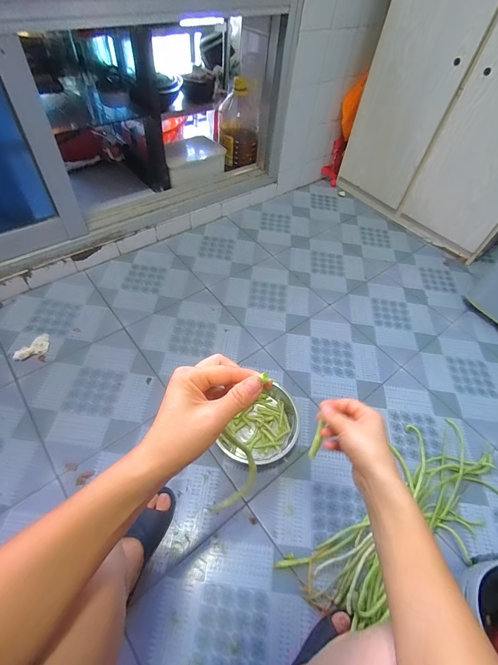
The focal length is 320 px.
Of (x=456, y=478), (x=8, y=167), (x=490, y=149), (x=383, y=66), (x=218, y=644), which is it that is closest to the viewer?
(x=218, y=644)

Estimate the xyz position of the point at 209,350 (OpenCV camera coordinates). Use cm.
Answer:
(-11.6, 5.1, 93.3)

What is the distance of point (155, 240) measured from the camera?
1.153 metres

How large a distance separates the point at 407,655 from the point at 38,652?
0.276 meters

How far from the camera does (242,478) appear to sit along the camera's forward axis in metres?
0.733

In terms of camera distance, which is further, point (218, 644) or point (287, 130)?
point (287, 130)

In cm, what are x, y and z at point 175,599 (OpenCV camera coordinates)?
(-13.7, 49.7, 59.9)

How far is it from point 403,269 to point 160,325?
898 millimetres

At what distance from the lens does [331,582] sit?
0.625m

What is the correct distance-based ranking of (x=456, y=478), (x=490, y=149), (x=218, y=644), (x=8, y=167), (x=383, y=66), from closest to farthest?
(x=218, y=644) < (x=456, y=478) < (x=8, y=167) < (x=490, y=149) < (x=383, y=66)

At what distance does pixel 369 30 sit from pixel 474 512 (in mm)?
1477

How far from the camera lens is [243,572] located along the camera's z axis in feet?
2.085

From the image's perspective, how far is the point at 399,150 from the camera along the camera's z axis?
122.2 centimetres

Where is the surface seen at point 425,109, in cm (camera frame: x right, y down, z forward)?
(60.3, -75.7, 109.8)

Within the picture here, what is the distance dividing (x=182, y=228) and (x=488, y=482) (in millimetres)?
1179

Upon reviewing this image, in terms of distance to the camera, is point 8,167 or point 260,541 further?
point 8,167

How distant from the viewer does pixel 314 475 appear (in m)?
0.749

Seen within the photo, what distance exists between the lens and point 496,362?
97.1cm

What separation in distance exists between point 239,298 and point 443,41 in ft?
3.256

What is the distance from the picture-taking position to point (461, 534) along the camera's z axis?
2.311 ft

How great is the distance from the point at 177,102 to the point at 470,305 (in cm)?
138.9

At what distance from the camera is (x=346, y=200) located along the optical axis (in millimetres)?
1420

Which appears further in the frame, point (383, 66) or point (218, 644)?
point (383, 66)
